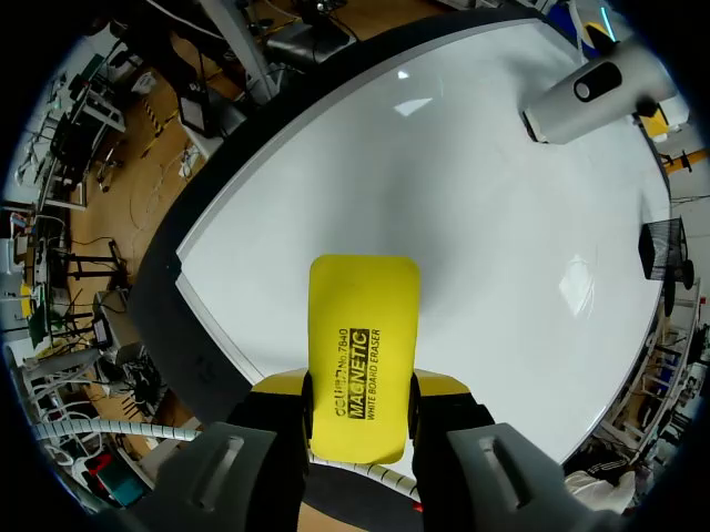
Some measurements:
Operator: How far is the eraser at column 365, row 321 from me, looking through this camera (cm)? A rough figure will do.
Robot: The depth is 9 cm.
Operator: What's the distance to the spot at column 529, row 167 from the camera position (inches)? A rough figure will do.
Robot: Maybe 7 in.
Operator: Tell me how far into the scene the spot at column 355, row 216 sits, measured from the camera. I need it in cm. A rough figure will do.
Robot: It's 18 cm away.
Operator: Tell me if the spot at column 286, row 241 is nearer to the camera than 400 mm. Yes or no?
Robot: Yes.
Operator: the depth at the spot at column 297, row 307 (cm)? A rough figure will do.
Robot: Close to 18 cm.
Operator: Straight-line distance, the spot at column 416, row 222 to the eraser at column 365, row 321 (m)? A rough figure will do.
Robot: Just about 0.11 m.
